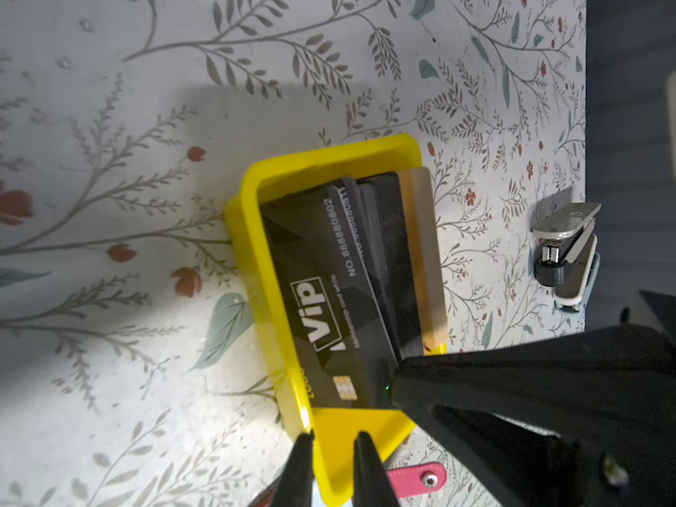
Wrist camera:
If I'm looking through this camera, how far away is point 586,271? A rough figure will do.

About 16 in from the camera.

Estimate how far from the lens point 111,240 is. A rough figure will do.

Maybe 4 in.

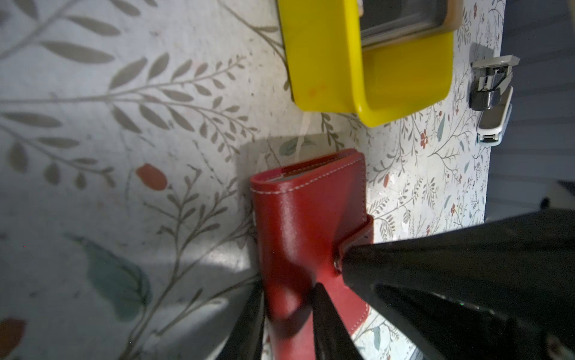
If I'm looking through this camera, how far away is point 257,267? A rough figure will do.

About 4 in from the camera.

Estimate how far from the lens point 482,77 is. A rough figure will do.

Maybe 11 in.

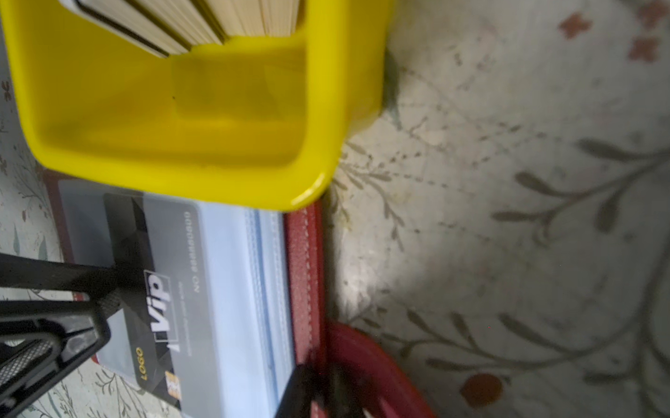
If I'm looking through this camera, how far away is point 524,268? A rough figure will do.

About 3 in from the camera.

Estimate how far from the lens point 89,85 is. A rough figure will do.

Maybe 3 in.

